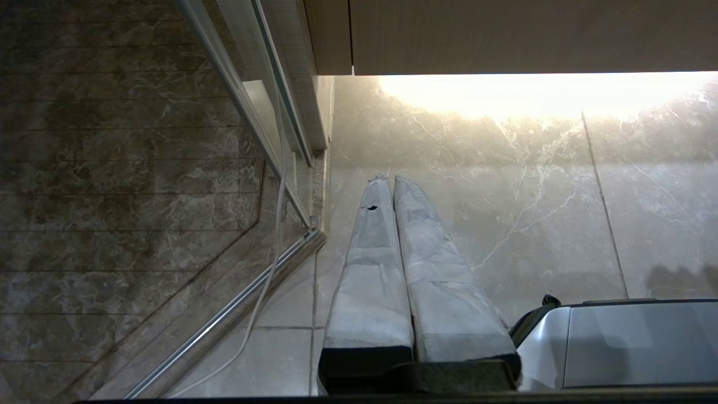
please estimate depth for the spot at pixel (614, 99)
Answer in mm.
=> Its depth is about 806 millimetres.
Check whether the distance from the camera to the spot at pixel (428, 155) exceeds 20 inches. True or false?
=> True
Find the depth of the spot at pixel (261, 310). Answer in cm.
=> Estimated at 63.6 centimetres.
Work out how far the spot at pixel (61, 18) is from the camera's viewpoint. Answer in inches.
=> 34.3 inches, roughly.
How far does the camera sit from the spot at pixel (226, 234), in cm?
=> 67.3 centimetres or so.
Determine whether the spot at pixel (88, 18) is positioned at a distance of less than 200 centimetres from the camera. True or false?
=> True
